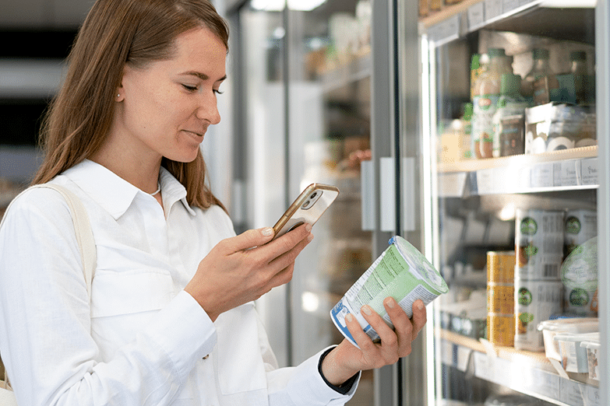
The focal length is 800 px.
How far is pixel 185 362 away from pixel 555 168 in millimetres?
840

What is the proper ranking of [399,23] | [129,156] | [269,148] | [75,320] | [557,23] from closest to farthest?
[75,320]
[129,156]
[557,23]
[399,23]
[269,148]

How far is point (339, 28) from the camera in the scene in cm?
331

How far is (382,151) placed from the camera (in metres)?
2.09

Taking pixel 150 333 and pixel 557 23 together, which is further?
pixel 557 23

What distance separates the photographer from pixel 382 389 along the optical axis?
2.07m

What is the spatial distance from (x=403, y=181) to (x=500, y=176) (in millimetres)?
292

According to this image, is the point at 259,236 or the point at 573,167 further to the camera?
the point at 573,167

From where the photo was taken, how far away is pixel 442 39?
2045 mm

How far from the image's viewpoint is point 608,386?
130 centimetres

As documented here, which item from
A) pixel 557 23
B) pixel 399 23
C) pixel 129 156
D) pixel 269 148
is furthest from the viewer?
pixel 269 148

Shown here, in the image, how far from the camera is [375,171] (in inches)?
83.1

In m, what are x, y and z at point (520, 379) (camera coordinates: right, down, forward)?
(0.45, 0.37, 1.74)

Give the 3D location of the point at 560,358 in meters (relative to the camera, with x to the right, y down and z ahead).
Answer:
(0.50, 0.30, 1.60)

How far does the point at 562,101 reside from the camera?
168cm

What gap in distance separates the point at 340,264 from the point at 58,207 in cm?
205

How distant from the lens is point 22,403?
1.14m

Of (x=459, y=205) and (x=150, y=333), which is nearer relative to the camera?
(x=150, y=333)

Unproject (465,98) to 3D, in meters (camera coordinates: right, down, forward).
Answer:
(0.41, -0.27, 2.09)

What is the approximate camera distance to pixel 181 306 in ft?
3.82

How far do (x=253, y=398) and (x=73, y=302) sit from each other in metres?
0.39

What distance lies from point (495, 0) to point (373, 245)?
678mm

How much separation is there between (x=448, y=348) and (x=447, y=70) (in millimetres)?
714
